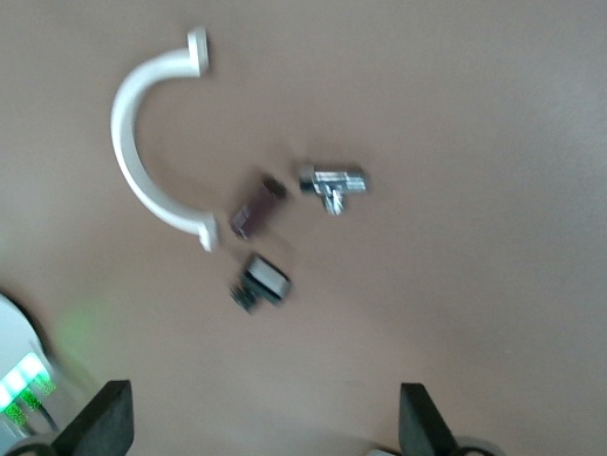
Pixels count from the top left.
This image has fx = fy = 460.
how far behind the spot at (x=124, y=137), depth-wise, is the surface at (x=131, y=304)? A rough figure will do. Spell it out. -> One hundred twenty-one millimetres
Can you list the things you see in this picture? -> I can see a white curved handle-like piece, a dark brownish cylinder, a shiny metal T-shaped fitting, a small black and grey part, a white device with a green glow at the left edge, and two dark gripper fingers at the bottom.
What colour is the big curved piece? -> The big curved piece is white.
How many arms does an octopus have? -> An octopus has eight arms.
Taking depth into account, what's the distance between the spot at (x=124, y=137) and the surface at (x=74, y=28)? A rough figure will do. Spell it out. -> One hundred two millimetres
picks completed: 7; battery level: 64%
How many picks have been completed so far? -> 7 picks have been completed so far.
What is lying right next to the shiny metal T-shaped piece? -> A small dark brownish cylinder is lying next to the shiny metal T-shaped piece.
